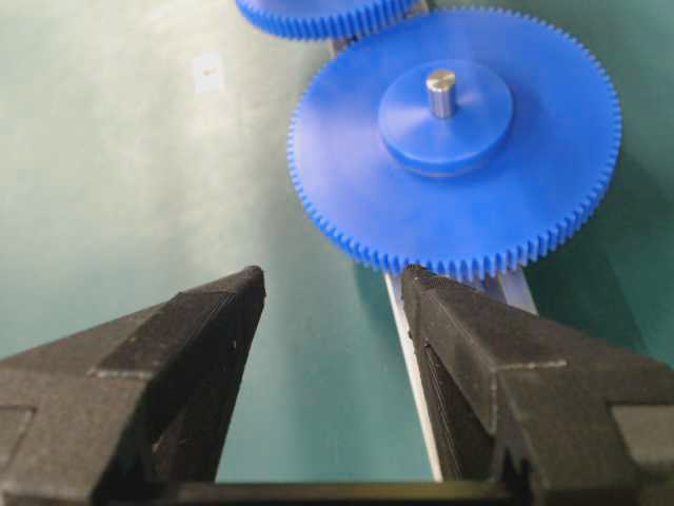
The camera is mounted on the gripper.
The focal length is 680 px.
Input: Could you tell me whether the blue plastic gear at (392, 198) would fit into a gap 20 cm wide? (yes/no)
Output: Yes.
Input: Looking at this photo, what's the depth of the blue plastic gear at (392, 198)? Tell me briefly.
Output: In camera coordinates, the blue plastic gear at (392, 198) has a depth of 30.5 cm.
